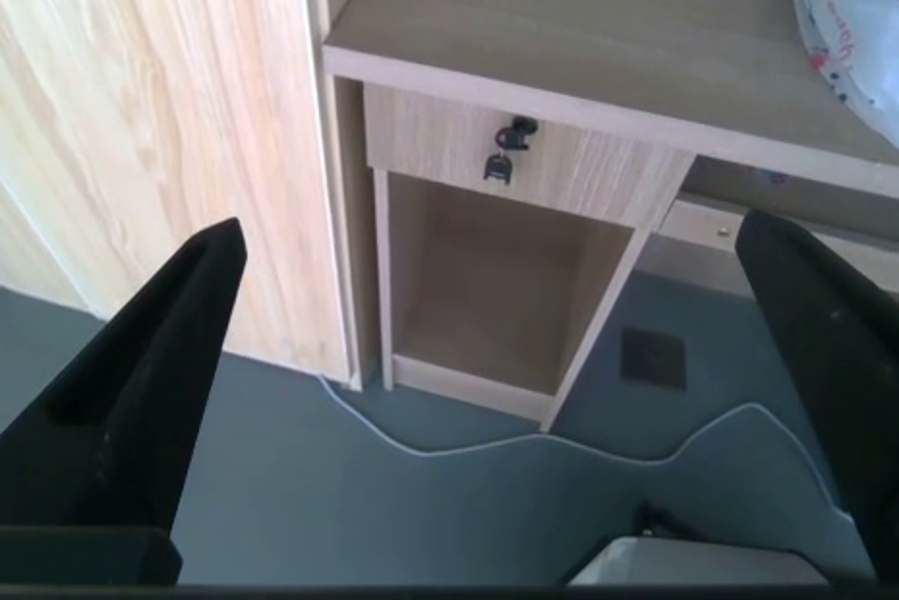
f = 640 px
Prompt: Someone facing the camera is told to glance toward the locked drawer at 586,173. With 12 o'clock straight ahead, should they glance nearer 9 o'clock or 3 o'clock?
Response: 9 o'clock

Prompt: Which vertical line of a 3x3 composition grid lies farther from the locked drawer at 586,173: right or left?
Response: left

